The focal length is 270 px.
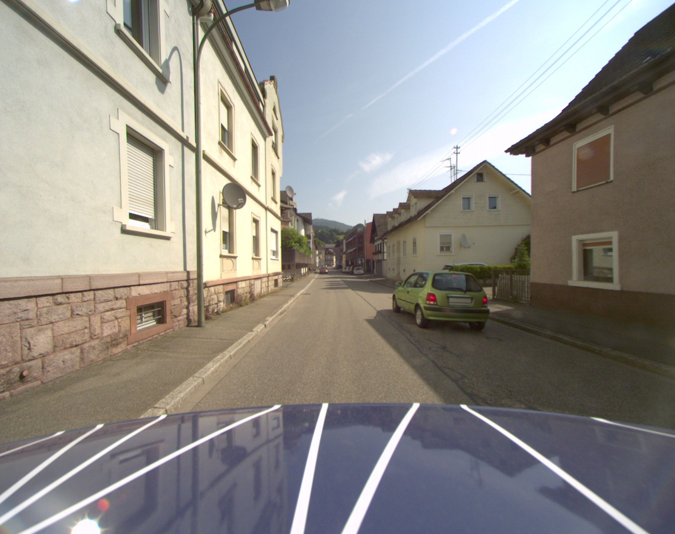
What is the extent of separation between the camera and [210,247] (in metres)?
7.67

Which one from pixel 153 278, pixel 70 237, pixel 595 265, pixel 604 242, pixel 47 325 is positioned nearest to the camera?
pixel 47 325

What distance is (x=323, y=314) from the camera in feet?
31.7

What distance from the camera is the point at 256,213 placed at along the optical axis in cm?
1241

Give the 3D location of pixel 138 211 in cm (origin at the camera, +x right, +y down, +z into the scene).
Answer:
(-386, -106, 502)

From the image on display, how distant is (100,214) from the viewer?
3.99 metres

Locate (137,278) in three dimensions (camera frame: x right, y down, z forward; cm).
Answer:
(-365, 21, 472)

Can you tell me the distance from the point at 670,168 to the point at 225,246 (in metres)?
11.5

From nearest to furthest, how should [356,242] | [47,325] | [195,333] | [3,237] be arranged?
1. [3,237]
2. [47,325]
3. [195,333]
4. [356,242]

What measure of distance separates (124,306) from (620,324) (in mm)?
10974

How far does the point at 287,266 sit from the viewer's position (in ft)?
104

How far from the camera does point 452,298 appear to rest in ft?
19.6

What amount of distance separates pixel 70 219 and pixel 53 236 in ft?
1.16

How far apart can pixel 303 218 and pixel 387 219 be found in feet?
93.3

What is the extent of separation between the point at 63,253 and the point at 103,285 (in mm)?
770

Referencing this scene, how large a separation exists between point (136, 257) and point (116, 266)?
1.62ft

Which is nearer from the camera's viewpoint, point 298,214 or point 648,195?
point 648,195

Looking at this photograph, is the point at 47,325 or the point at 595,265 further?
the point at 595,265

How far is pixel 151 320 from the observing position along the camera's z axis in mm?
5297

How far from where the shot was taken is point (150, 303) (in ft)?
16.5

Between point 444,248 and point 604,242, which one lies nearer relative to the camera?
point 604,242

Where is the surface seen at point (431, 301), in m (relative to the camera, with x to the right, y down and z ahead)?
(2.13, 0.79, 6.28)

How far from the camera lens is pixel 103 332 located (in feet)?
12.9
